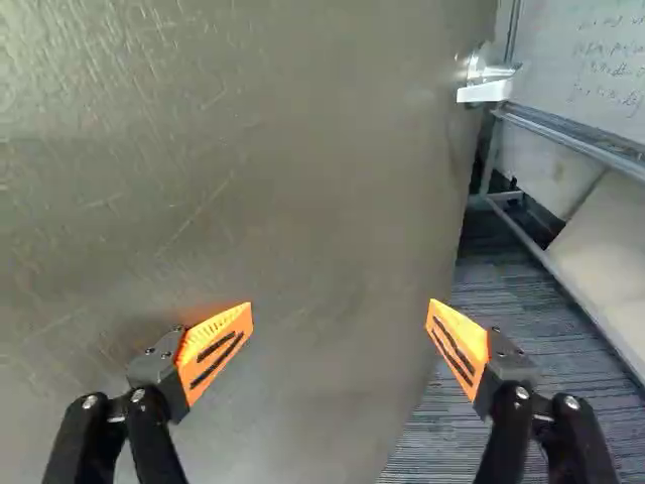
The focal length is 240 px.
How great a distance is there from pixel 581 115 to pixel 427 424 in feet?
4.210

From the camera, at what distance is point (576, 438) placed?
84 mm

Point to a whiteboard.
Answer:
[605,61]

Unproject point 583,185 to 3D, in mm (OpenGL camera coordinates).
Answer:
(1313, 359, -1226)

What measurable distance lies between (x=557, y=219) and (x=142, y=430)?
199.4cm

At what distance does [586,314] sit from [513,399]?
1.418 metres

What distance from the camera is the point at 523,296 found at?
1153 millimetres

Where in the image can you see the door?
(283, 202)

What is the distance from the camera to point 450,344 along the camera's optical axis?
0.476ft

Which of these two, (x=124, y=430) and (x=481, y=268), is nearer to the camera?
(x=124, y=430)

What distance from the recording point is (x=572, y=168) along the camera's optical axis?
50.13 inches

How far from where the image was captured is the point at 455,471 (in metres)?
0.729

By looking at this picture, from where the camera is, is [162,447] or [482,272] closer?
[162,447]

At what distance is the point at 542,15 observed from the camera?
990mm

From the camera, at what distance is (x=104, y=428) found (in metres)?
0.096

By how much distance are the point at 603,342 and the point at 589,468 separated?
4.419ft

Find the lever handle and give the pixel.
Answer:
[486,85]

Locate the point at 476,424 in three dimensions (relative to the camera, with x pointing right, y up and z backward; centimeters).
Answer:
(49.4, -57.8, -81.2)

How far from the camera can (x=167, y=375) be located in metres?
0.111
